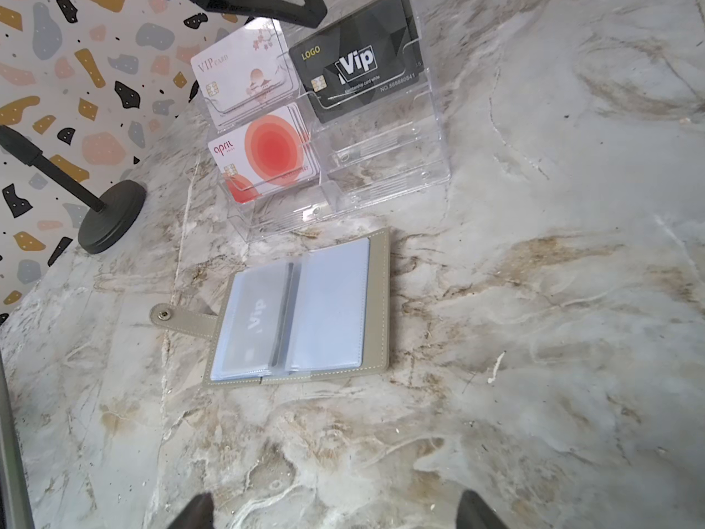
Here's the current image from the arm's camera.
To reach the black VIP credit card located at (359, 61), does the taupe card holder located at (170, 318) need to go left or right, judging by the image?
Right
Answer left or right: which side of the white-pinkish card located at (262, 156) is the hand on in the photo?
Right
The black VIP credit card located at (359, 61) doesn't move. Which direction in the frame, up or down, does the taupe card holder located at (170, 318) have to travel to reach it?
Up
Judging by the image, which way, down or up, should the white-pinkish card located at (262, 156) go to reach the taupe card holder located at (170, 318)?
Down
